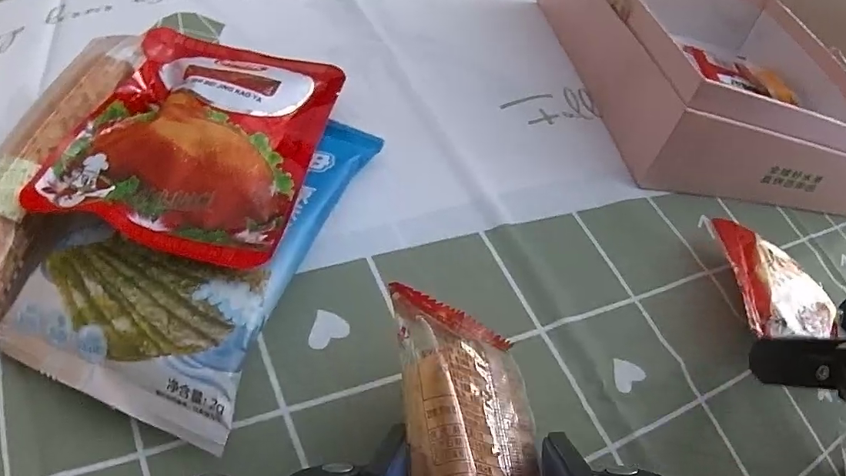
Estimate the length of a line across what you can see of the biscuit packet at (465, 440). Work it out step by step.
Physical span ≈ 3.0 cm
Opposite edges: (410, 450), (533, 430)
Span in pixels = √((533 - 410)² + (450 - 430)²) = 125 px
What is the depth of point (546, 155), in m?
0.269
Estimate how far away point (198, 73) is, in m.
0.201
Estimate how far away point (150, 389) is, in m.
0.144
